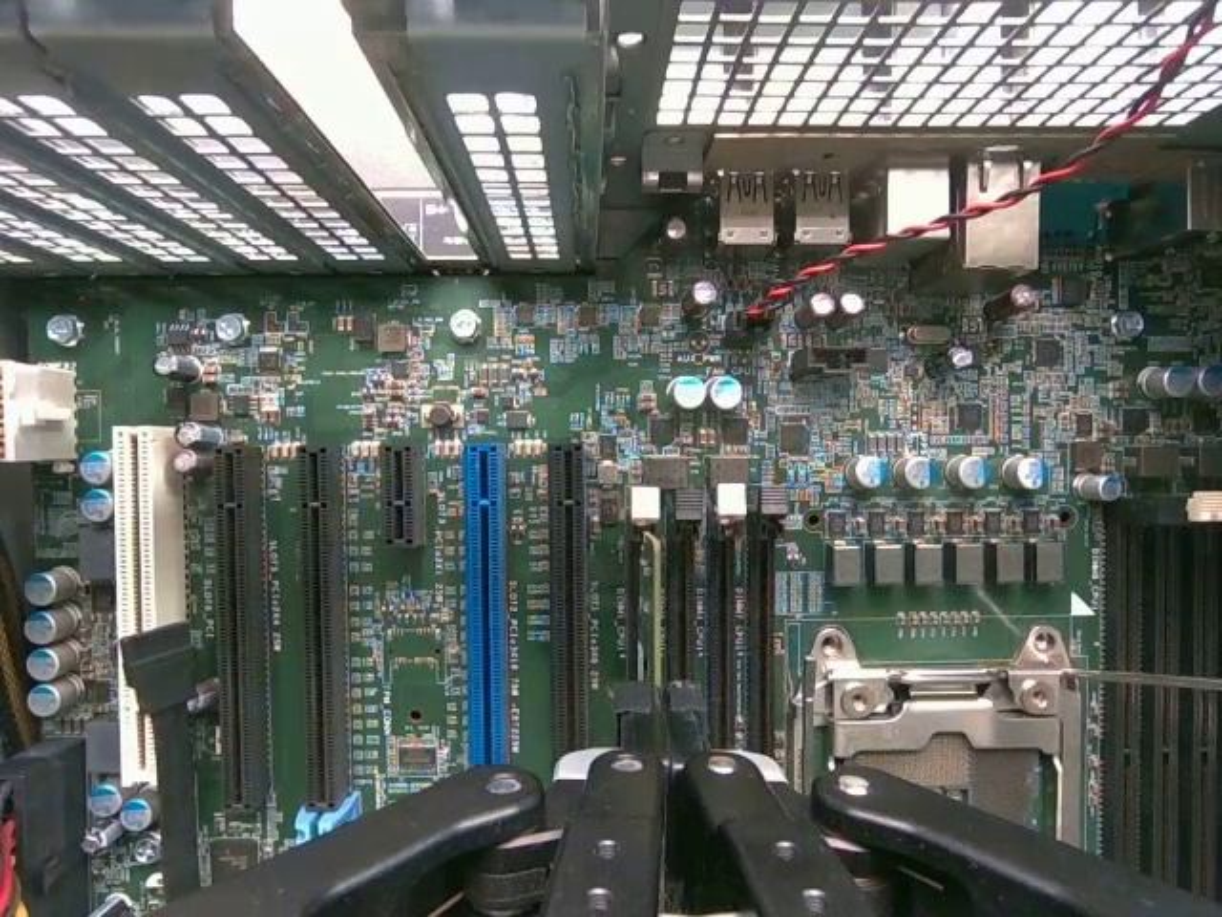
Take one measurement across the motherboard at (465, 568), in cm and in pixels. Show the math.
Real size: about 26.9 cm
Opposite edges: (49, 595), (1106, 529)
Size in the image = sqrt((1106 - 49)^2 + (595 - 529)^2) = 1059 px
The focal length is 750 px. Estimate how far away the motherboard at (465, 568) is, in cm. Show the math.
Depth = focal length * real size / size in the image = 750 * 26.9 / 1059 = 19.1 cm
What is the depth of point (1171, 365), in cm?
19.5
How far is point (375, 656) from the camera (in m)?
0.192
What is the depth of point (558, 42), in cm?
8.4
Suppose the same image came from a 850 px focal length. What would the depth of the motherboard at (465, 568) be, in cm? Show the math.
Depth = focal length * real size / size in the image = 850 * 26.9 / 1059 = 21.6 cm
